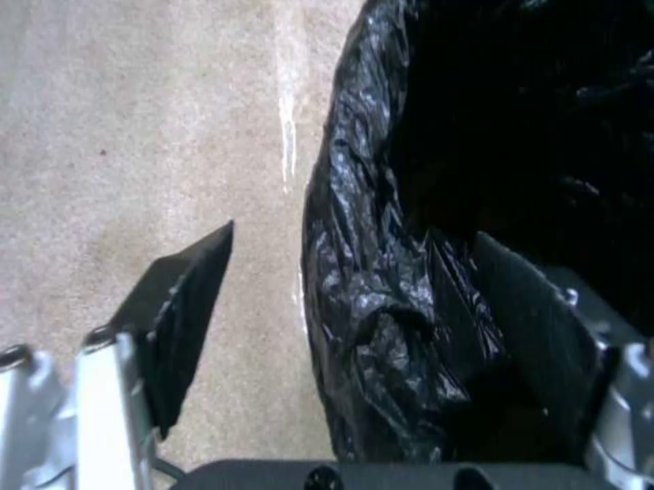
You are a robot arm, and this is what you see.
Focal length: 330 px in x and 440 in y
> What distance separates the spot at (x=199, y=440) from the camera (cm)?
32.7 centimetres
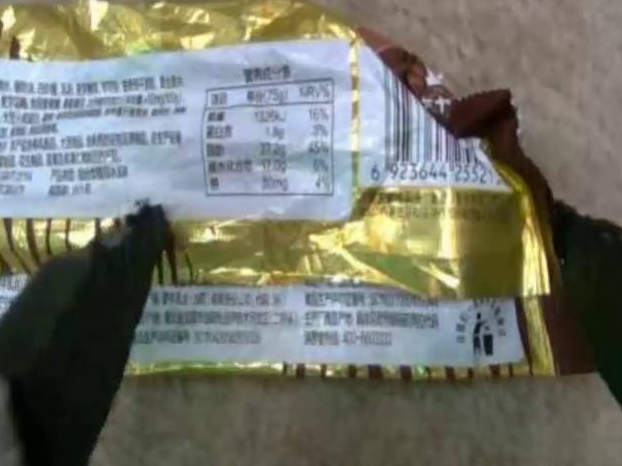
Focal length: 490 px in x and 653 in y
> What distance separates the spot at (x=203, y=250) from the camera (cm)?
11.6 centimetres
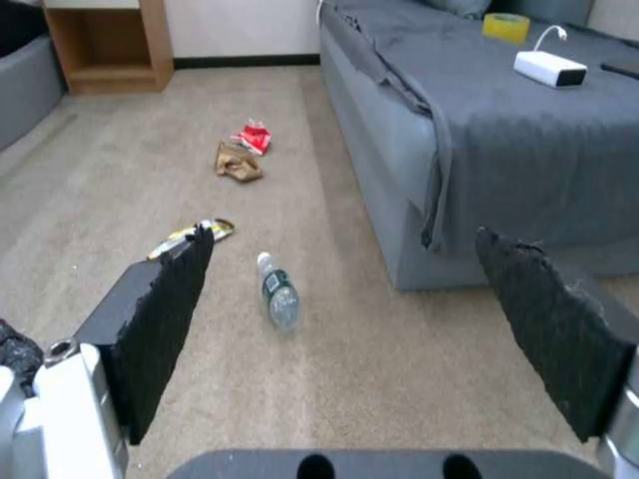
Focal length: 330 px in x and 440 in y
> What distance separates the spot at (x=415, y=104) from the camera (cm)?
55.3 centimetres
